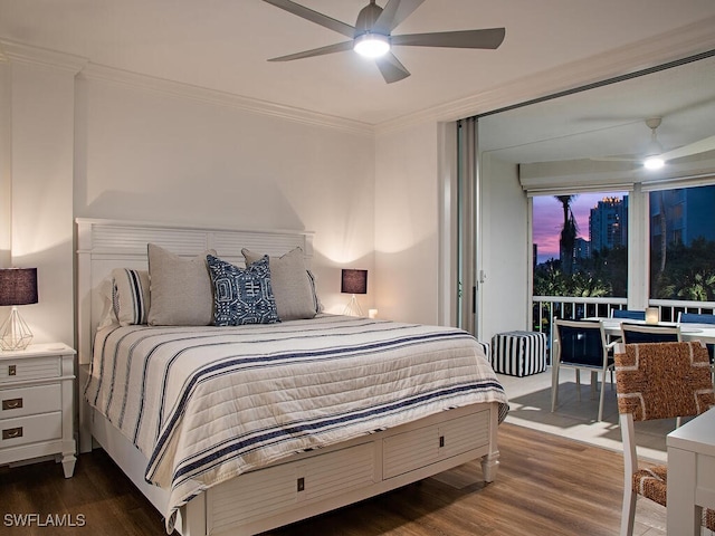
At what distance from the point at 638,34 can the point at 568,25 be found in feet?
1.55

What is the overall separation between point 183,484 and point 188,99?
311 cm

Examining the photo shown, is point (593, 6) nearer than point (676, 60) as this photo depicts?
Yes

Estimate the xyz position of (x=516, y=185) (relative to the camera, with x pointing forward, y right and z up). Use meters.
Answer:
(6.65, 2.00, 1.03)

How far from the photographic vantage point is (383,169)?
5.17m

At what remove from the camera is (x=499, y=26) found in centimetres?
300

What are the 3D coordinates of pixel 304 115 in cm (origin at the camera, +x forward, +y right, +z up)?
(472, -47, 136)

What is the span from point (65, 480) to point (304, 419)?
68.9 inches

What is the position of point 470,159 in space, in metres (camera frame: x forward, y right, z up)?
(4.63, 0.99, 0.95)

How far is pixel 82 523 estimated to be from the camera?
2.44m

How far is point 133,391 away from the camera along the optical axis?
251 cm

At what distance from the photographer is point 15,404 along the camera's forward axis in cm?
287

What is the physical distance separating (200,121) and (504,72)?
2317 millimetres

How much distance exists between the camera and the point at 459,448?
9.23 feet

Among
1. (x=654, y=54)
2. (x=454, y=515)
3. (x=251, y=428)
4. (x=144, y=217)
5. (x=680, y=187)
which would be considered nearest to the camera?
(x=251, y=428)

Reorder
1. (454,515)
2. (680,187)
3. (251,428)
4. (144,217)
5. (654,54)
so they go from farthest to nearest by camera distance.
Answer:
(680,187) > (144,217) > (654,54) > (454,515) > (251,428)

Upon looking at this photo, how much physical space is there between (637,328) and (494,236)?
274cm

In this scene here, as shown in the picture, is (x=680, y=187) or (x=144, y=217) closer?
(x=144, y=217)

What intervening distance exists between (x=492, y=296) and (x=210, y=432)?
16.0ft

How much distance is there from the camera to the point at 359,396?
7.72 ft

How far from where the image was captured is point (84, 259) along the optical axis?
138 inches

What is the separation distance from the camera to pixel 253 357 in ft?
7.00

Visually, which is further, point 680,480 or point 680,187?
point 680,187
